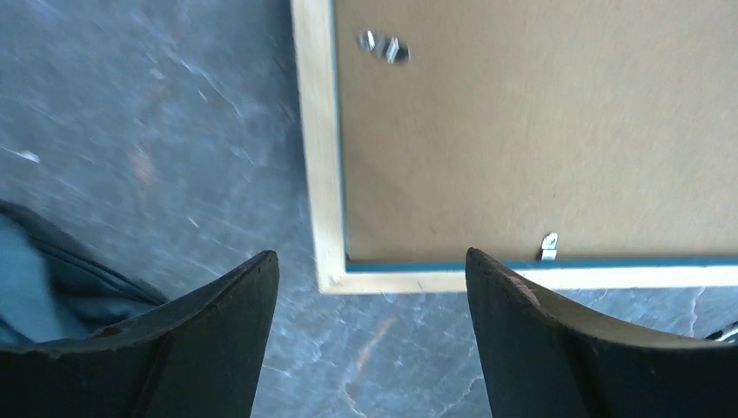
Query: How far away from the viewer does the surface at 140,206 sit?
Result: Approximately 8.1 in
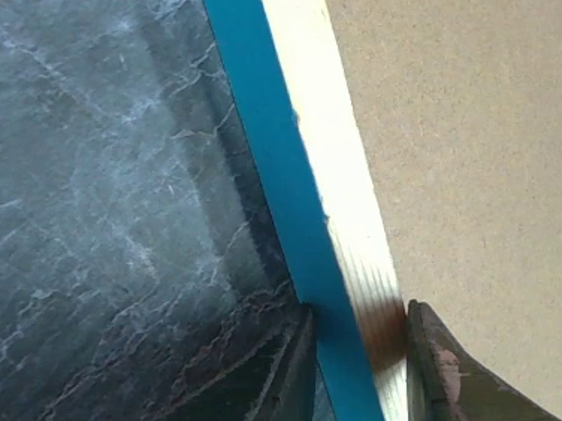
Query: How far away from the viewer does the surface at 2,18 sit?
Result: Approximately 4.6 in
